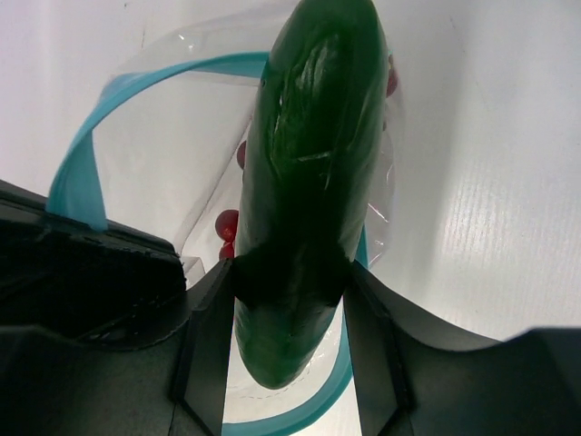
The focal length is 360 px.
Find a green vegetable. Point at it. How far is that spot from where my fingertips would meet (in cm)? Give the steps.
Where the fingertips would meet: pixel (289, 268), depth ≈ 14.9 cm
Green vegetable: pixel (318, 120), depth ≈ 8.4 cm
Ahead = object depth − fingertip depth = 8.4 − 14.9 = -6.5 cm
Right of the fingertips ≈ 0.7 cm
Down from the fingertips ≈ -4.3 cm
Straight-line distance = √(ahead² + right² + down²) = √((-6.5)² + 0.7² + (-4.3)²) = 7.8 cm
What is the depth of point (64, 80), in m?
0.32
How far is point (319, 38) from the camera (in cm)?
7.9
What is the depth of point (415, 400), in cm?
6.1
